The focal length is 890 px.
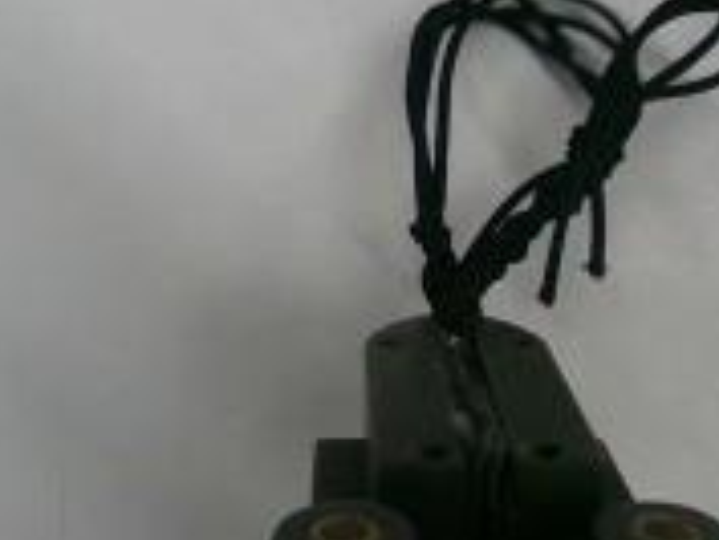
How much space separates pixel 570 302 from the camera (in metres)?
0.129

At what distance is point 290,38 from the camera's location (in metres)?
0.135

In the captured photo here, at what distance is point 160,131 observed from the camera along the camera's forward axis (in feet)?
0.449

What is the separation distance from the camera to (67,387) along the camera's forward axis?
13.8 cm

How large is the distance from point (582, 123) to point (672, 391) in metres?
0.041

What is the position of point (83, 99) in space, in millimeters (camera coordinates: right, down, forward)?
(-42, -26, 138)

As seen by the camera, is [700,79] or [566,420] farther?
[700,79]

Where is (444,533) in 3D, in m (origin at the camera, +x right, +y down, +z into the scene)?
(0.008, 0.024, 0.078)

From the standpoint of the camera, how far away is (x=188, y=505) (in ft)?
0.444

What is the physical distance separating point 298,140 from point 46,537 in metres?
0.074

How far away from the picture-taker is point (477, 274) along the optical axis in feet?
0.392

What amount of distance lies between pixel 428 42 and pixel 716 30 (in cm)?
4.1

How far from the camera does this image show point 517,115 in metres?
0.131

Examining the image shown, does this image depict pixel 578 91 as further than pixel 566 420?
Yes

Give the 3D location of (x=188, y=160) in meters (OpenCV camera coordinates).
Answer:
(-0.026, -0.016, 0.136)

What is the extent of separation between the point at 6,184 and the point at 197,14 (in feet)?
0.130

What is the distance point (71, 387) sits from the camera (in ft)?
0.452

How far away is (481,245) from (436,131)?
0.021 m

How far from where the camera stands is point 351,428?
0.133 m
